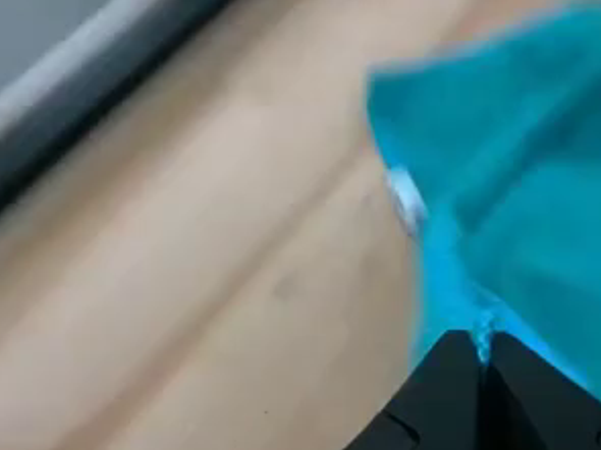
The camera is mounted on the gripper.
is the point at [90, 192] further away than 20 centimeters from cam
yes
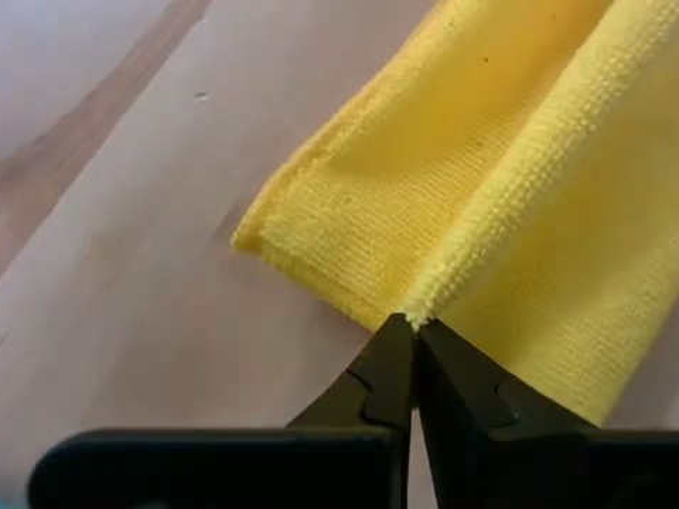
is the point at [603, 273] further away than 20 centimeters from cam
no
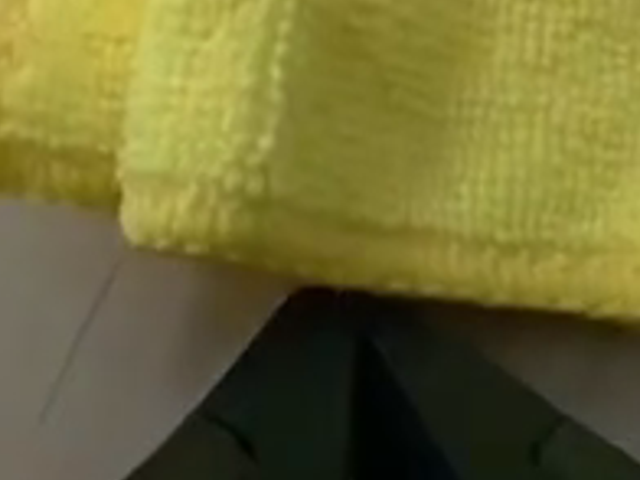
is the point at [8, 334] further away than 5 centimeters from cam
yes
